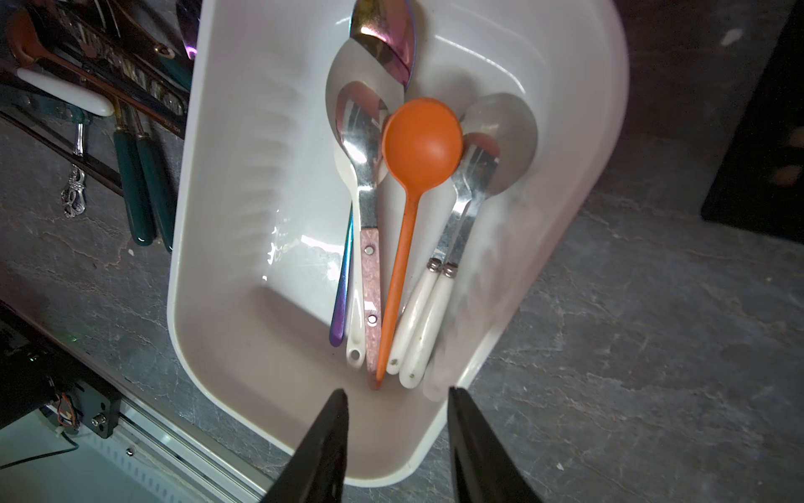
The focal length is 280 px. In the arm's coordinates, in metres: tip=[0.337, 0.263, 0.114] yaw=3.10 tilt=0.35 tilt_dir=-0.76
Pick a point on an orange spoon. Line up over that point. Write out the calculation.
Orange spoon: pixel (422, 137)
Spot straight below the gripper: (435, 303)
Gap right in the image: about -0.009 m
Gap up in the image: about 0.089 m
Image right, in the arm's axes = (cos(yaw), sin(yaw)) = (cos(3.10), sin(3.10)) = (-0.999, 0.042)
Image up, in the arm's axes = (-sin(yaw), cos(yaw)) = (-0.042, -0.999)
Move = gap right * image right + gap up * image up = -0.009 * (-0.999, 0.042) + 0.089 * (-0.042, -0.999) = (0.005, -0.089) m
Target = tip + move = (0.337, 0.263) + (0.005, -0.089) = (0.342, 0.174) m
Distance to move = sqrt(0.005^2 + (-0.089)^2) = 0.089 m
Already lined up (within 0.02 m)? 0.089 >= 0.02, so no
